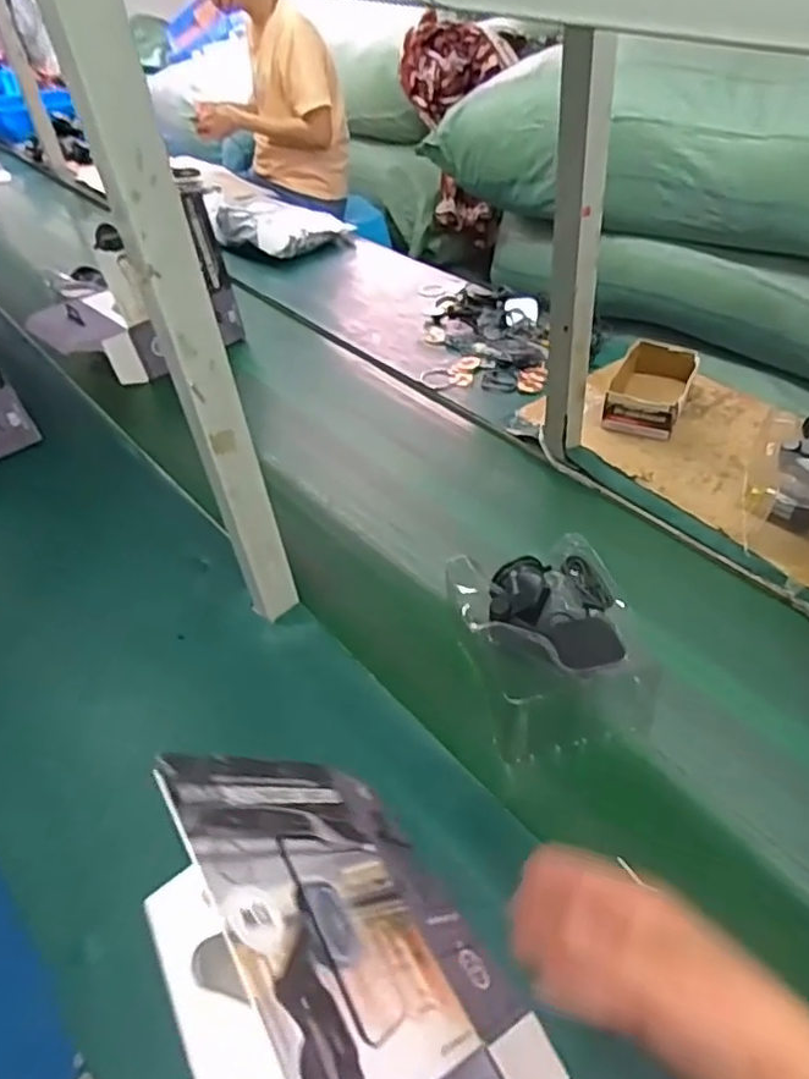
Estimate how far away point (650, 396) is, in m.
0.983
